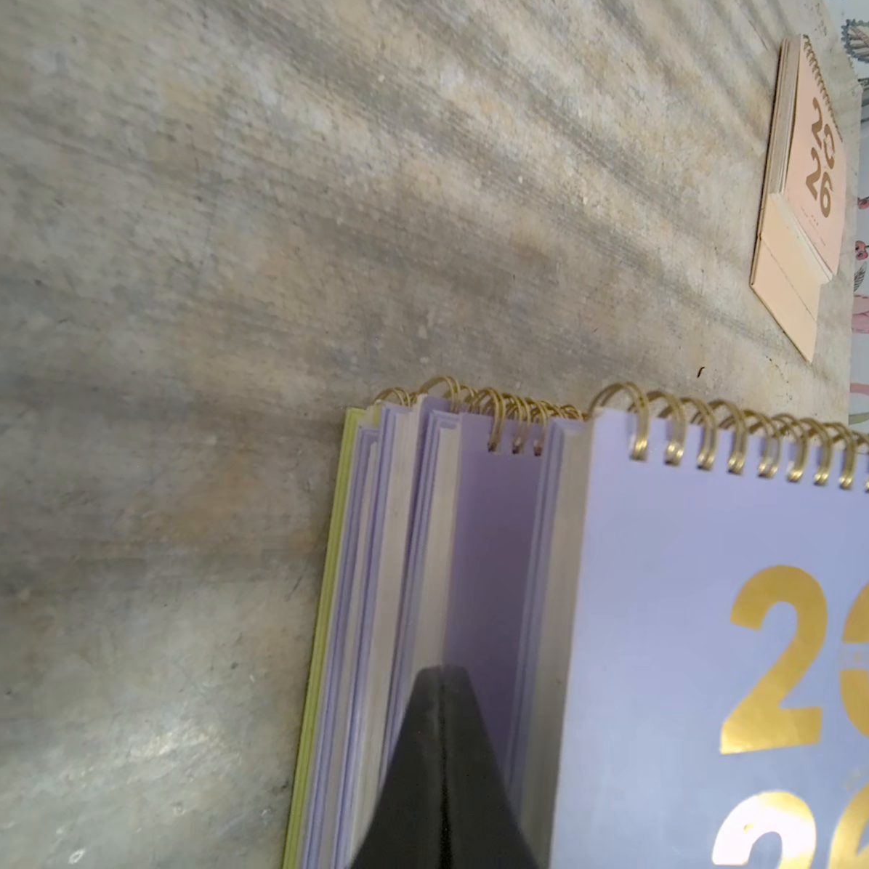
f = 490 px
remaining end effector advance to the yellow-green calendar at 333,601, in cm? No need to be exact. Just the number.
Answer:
4
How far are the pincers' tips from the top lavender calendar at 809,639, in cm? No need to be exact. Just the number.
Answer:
9
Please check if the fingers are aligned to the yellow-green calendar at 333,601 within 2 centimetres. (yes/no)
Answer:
no
